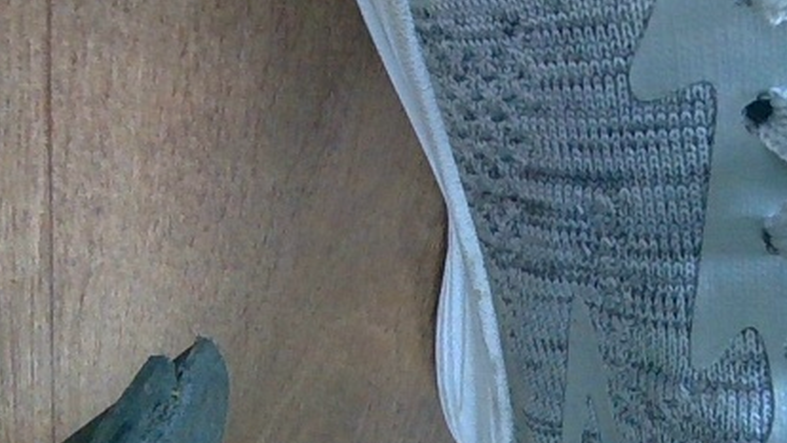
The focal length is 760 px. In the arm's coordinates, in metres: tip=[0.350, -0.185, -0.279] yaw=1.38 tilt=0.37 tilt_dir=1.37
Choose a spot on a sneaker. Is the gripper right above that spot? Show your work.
Sneaker: at (614, 122)
Where the gripper would land: (474, 290)
Error right in the picture ≈ 0.007 m
Error up in the picture ≈ 0.036 m
Picture right, in the arm's axes = (cos(yaw), sin(yaw)) = (cos(1.38), sin(1.38)) = (0.190, 0.982)
Picture up, in the arm's axes = (-sin(yaw), cos(yaw)) = (-0.982, 0.190)
Move = error right * picture right + error up * picture up = 0.007 * (0.190, 0.982) + 0.036 * (-0.982, 0.190) = (-0.034, 0.014) m
Target = tip + move = (0.350, -0.185) + (-0.034, 0.014) = (0.316, -0.171) m
Distance to move = sqrt((-0.034)^2 + 0.014^2) = 0.037 m
Lined up (within 0.02 m)? 0.037 >= 0.02, so no
